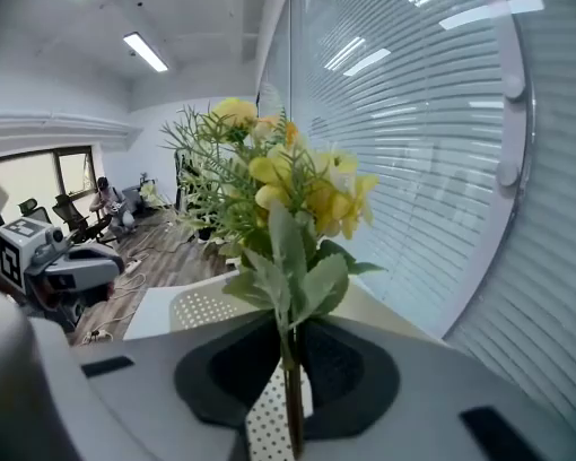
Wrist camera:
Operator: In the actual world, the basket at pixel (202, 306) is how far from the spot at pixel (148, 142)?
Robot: 460.0 cm
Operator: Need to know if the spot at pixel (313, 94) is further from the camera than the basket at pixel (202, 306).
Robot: yes
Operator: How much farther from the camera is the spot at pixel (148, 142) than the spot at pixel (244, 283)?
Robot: 289.6 cm
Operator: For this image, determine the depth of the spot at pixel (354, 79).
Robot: 36.4 cm
